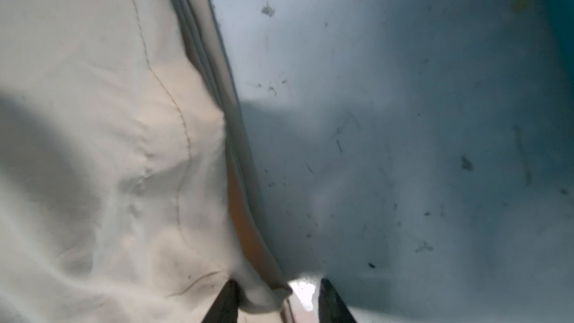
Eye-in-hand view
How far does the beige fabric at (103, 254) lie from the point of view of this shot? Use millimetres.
About 114 millimeters

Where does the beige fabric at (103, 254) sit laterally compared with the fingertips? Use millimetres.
90 millimeters left

